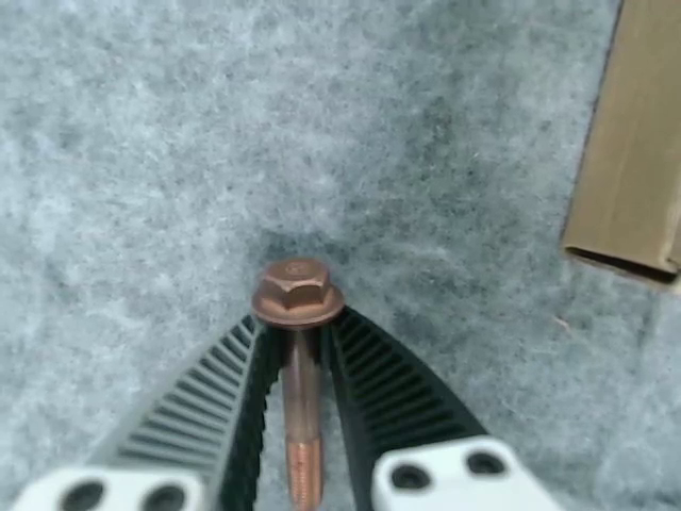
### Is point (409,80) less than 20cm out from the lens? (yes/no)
yes

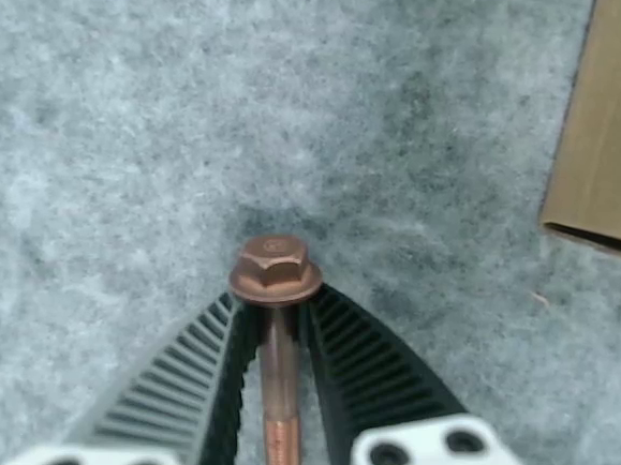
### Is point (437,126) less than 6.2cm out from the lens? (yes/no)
no

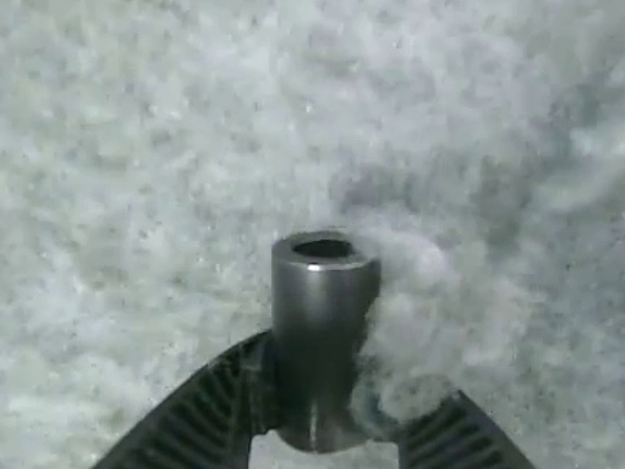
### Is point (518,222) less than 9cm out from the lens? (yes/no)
no

